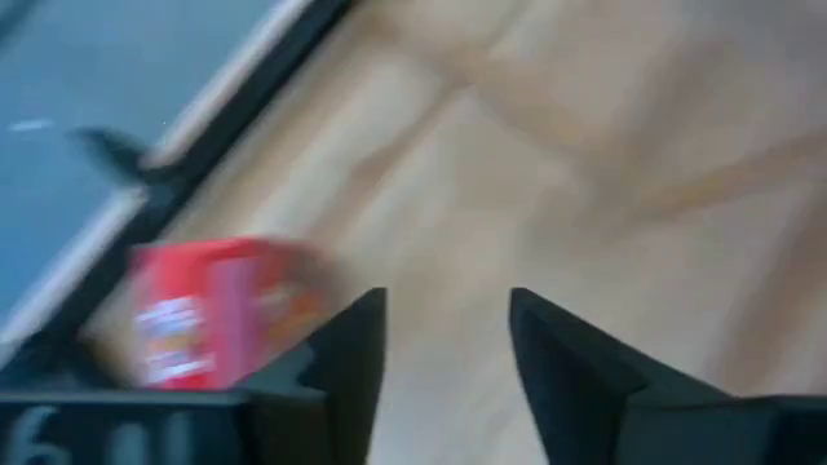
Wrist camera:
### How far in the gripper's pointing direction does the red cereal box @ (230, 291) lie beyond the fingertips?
About 3.4cm along the axis.

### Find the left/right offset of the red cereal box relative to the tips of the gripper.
Looks like 7.6cm to the left.

